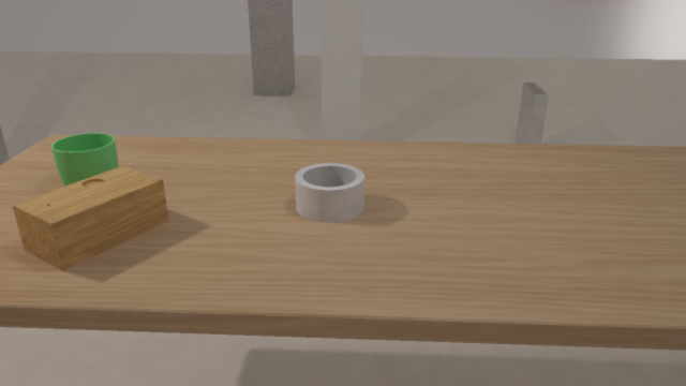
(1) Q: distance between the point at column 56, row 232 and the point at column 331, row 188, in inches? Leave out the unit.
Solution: 13.1
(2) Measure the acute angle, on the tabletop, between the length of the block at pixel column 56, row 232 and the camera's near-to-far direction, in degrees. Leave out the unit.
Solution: 35
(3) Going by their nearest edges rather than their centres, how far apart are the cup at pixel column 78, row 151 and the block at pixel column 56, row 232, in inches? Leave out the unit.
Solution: 2.6
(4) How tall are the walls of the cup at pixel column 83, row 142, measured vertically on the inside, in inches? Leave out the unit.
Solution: 2.7
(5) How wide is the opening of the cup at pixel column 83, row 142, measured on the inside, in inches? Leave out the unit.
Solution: 3.3
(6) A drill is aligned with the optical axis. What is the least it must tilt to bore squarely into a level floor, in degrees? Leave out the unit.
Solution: 65
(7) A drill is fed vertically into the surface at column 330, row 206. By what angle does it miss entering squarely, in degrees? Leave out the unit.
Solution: 90
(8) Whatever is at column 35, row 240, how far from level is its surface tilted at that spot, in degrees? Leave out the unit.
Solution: 90
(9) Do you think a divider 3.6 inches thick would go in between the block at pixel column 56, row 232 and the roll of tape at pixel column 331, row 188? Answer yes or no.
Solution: yes
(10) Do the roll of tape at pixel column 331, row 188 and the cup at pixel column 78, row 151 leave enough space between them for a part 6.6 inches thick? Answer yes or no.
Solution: yes
